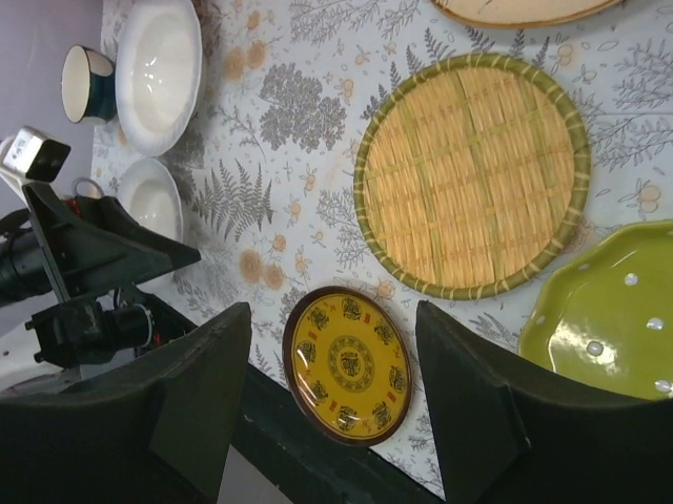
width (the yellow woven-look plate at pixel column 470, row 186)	17.6 centimeters.
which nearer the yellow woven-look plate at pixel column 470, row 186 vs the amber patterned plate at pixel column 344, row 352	The yellow woven-look plate.
